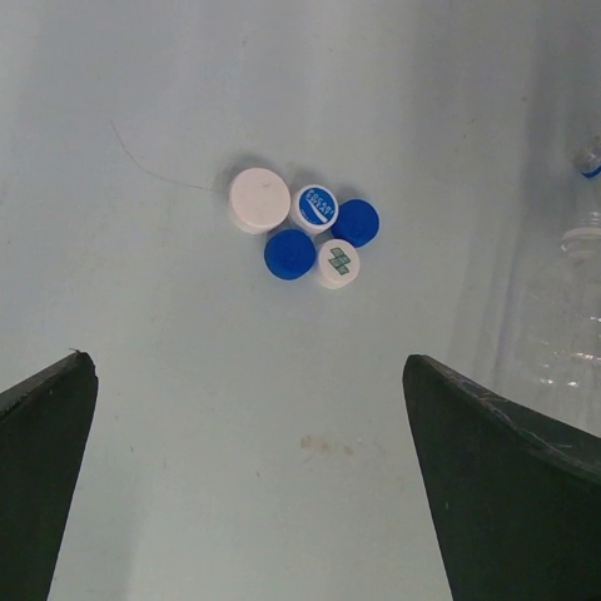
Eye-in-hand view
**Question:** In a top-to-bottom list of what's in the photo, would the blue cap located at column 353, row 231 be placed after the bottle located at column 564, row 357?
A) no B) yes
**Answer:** A) no

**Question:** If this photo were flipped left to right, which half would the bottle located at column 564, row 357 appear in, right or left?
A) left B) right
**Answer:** A) left

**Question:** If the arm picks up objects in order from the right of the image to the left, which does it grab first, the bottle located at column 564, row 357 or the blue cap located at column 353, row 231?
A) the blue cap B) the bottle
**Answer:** B) the bottle

